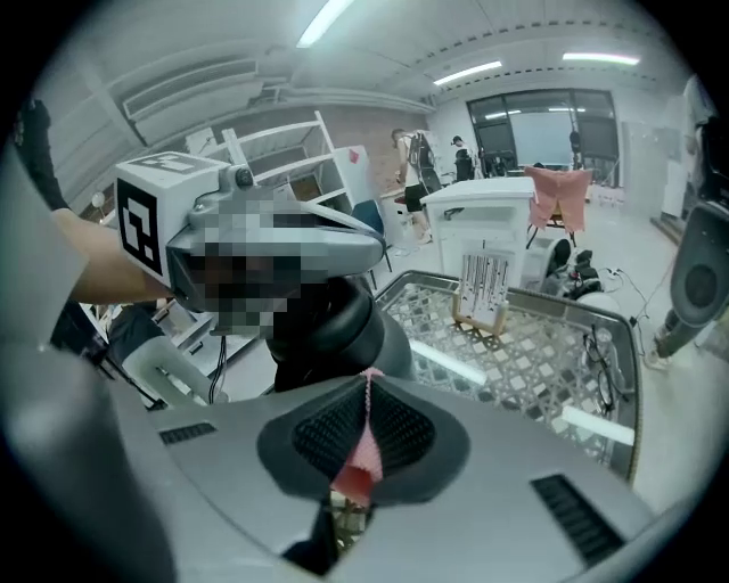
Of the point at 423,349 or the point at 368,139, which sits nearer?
the point at 423,349

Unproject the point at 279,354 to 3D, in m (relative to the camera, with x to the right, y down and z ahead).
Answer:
(-0.062, 0.044, 0.107)

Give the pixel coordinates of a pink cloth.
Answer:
(362,450)

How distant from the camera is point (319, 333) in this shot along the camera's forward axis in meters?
0.105

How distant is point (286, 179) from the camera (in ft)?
5.822

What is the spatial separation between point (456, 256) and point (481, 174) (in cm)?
442.9

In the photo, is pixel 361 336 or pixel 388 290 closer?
pixel 361 336

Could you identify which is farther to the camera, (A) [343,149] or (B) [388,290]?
(A) [343,149]

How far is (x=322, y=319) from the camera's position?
112mm

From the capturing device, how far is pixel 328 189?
2.041 metres

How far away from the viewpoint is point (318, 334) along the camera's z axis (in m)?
0.104

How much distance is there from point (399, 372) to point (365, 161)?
245.6 cm

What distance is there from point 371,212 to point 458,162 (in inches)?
82.28

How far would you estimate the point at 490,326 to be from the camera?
0.917ft

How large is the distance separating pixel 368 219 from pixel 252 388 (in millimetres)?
1911

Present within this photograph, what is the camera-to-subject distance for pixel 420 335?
0.351 meters

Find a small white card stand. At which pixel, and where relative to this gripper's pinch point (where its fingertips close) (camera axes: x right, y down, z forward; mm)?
(488, 284), offset (213, -66, 157)

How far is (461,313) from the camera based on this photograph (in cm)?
32.6

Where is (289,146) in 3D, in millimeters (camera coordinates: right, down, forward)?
(-1029, -1885, 1710)
